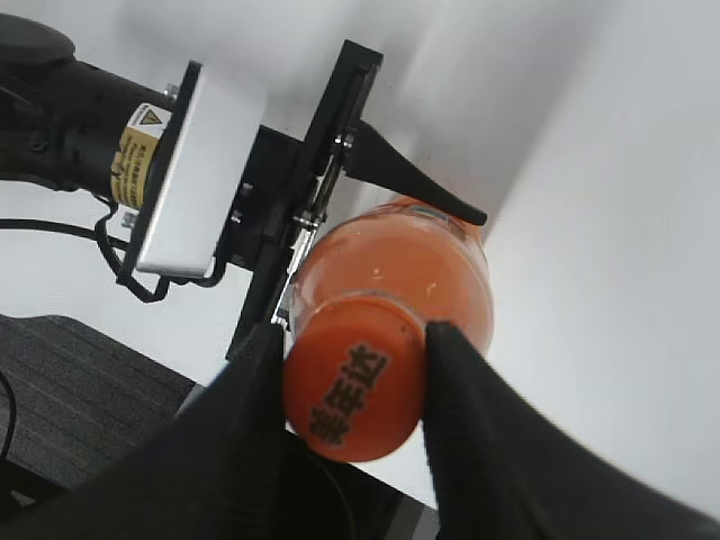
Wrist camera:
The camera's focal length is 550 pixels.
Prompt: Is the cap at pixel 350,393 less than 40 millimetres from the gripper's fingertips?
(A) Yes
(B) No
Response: A

